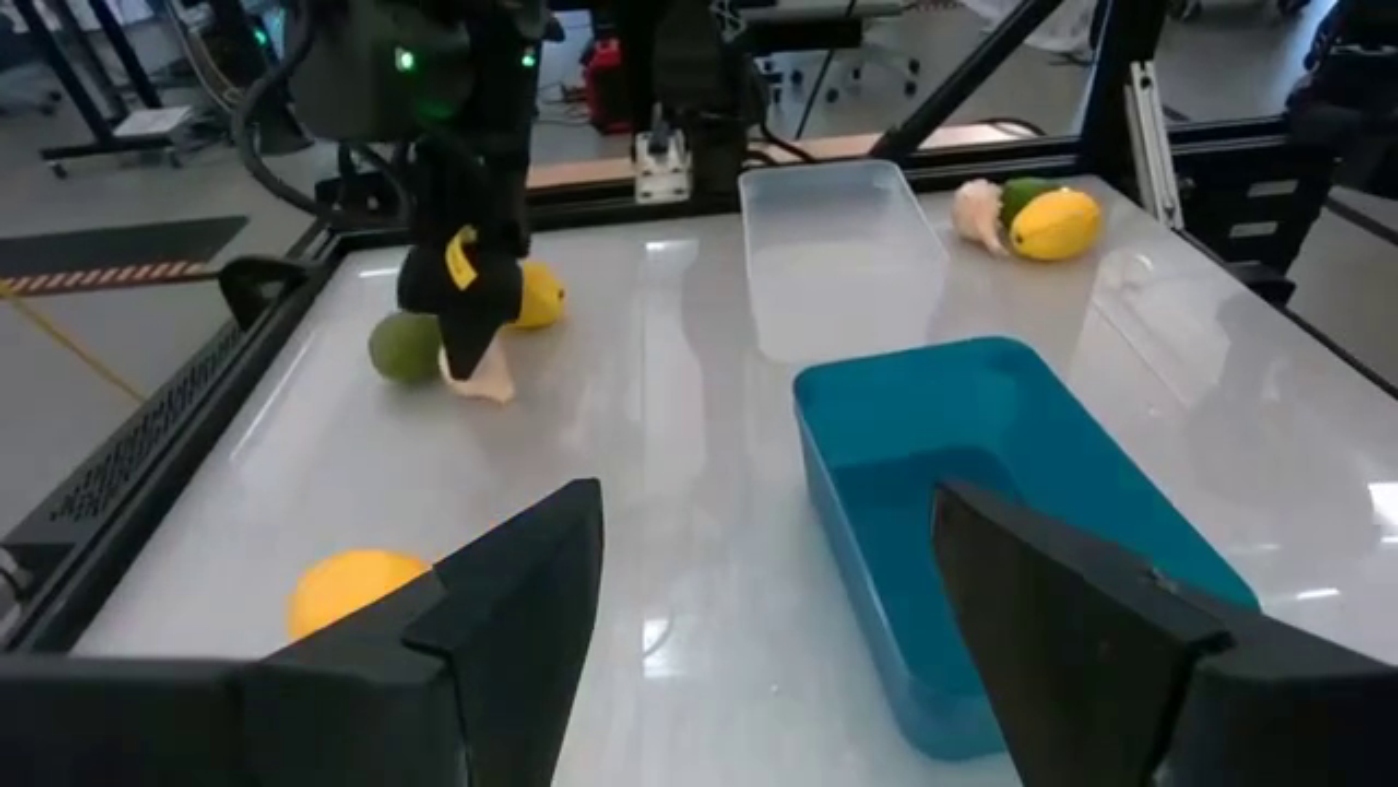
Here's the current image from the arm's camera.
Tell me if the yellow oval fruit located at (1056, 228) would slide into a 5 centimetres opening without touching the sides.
No.
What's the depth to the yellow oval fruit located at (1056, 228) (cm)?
Around 54.3 centimetres.
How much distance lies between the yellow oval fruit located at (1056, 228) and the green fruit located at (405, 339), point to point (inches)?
Around 19.2 inches.
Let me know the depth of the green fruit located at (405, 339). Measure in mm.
Around 478 millimetres.
